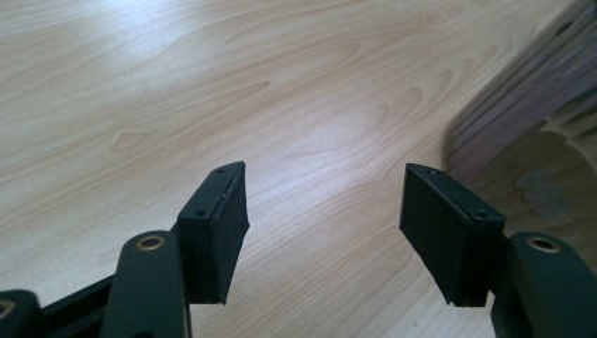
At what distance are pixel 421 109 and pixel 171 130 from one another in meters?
0.19

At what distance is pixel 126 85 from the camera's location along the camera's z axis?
0.647ft

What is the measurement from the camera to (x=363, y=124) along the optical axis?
0.23 m

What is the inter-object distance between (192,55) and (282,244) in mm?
150

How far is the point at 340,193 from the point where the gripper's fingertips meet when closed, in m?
0.09

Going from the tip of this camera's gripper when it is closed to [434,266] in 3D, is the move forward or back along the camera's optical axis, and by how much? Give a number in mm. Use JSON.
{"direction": "back", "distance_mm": 31}

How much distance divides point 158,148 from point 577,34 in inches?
9.04

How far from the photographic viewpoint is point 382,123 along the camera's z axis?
9.24 inches

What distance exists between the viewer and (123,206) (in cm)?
16.5

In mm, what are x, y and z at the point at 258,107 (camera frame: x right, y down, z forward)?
(-28, -43, 214)

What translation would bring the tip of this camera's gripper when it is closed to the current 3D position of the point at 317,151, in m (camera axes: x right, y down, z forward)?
(0.003, -0.020, 0.096)

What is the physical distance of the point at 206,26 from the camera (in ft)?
0.78

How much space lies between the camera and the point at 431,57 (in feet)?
0.94

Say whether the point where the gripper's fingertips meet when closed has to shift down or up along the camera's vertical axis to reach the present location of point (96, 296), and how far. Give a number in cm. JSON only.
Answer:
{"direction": "down", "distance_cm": 1.9}

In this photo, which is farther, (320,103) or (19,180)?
(320,103)

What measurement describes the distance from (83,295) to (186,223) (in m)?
0.02

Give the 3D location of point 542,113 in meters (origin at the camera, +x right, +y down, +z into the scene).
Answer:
(0.128, -0.029, 0.159)

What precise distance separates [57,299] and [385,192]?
18.9 cm

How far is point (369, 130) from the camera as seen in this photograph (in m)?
0.23

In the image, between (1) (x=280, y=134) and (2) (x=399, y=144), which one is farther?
(2) (x=399, y=144)

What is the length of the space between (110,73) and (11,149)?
0.230 ft

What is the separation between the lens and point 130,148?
0.18 metres

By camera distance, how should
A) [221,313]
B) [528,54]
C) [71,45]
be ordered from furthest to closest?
1. [71,45]
2. [528,54]
3. [221,313]

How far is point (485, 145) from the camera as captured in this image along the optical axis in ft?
0.63

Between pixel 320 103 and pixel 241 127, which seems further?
pixel 320 103

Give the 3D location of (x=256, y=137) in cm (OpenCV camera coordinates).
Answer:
(-2.8, -2.1, 20.3)

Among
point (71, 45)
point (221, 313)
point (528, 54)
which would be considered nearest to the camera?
point (221, 313)
